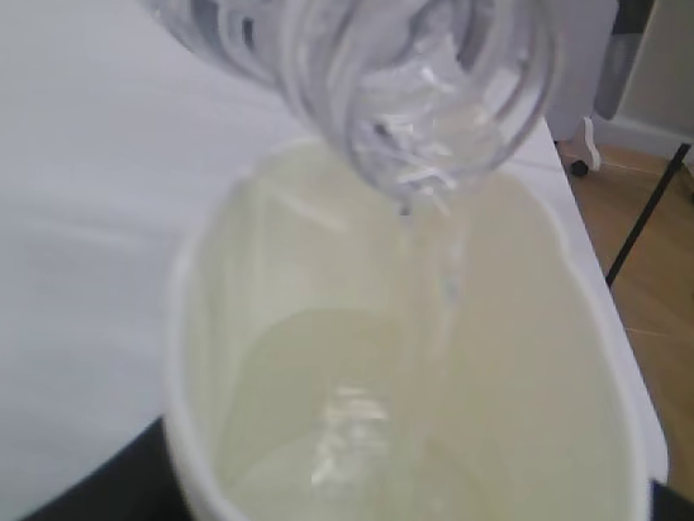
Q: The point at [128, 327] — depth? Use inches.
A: Depth: 9.2 in.
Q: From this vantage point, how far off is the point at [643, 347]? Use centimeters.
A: It's roughly 138.4 cm from the lens.
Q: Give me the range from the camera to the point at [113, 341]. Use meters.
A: It's about 0.228 m away.
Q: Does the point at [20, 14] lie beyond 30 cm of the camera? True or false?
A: true
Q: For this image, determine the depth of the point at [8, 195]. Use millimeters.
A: 277 mm.
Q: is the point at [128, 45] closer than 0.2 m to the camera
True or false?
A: false
